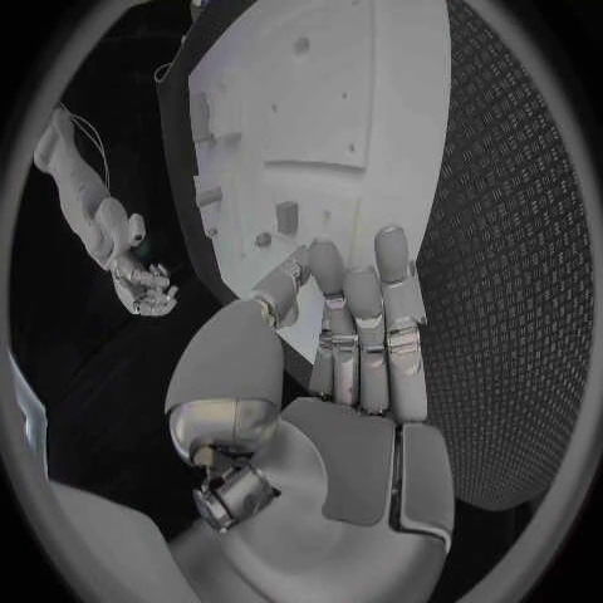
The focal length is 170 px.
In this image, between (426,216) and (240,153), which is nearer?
(426,216)

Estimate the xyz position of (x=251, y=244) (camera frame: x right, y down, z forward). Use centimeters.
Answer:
(-7.9, -6.9, 24.6)

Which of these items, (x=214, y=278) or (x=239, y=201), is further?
(x=214, y=278)

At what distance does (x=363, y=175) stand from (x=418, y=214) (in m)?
0.05

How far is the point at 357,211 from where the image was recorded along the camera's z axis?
12.6 centimetres

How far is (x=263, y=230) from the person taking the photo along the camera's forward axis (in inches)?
8.50

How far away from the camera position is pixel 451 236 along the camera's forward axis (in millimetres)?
93

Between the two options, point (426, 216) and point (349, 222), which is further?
point (349, 222)

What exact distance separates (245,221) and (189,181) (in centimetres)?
25.8

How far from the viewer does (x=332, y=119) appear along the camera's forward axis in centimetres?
9.9

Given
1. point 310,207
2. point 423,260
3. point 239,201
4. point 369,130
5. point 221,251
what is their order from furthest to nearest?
1. point 221,251
2. point 239,201
3. point 310,207
4. point 423,260
5. point 369,130

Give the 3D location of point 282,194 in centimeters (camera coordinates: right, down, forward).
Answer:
(-2.3, -8.8, 16.3)

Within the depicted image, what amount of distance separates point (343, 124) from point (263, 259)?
0.18m

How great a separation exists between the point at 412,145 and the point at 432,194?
29 millimetres

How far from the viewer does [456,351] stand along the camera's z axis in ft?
0.38

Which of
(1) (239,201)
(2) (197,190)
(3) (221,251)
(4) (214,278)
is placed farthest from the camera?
(4) (214,278)

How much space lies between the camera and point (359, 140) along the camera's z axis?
0.313ft

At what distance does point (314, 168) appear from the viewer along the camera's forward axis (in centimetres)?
13.4

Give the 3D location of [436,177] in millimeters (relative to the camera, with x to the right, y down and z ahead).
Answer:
(86, -65, 81)

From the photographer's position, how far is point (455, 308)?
10.7cm

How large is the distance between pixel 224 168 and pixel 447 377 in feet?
1.16

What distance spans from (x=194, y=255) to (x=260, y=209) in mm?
494

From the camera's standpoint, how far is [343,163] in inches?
4.32
